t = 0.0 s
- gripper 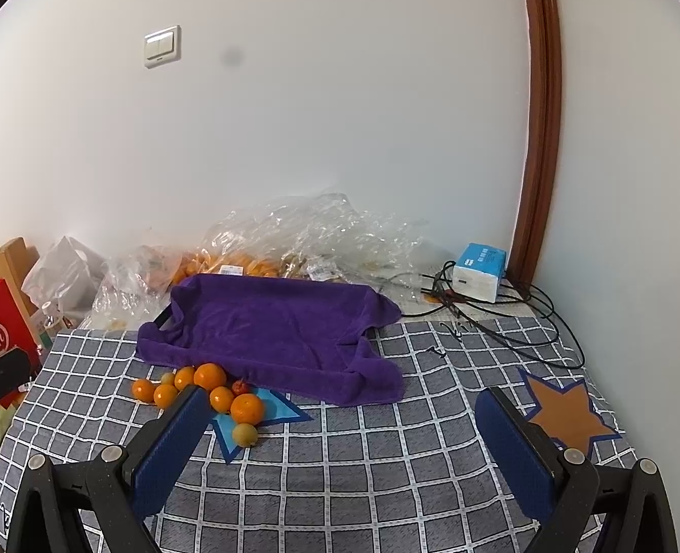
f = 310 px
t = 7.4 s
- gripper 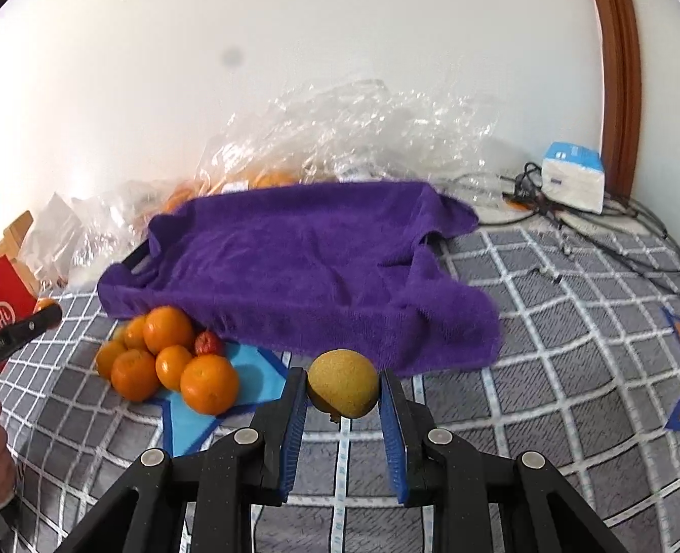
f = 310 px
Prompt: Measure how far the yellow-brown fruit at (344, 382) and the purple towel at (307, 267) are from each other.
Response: 7.0 in

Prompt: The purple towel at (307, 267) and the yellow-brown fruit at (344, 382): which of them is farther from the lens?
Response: the purple towel

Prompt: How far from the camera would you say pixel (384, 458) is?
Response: 5.4 in

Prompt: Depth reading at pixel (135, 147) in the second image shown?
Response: 19.4 in

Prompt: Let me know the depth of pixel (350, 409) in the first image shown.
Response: 13.4 in

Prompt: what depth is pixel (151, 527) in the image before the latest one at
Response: 7.3 in

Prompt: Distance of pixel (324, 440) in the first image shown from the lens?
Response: 11.8 in

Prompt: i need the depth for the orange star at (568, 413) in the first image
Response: 11.7 in

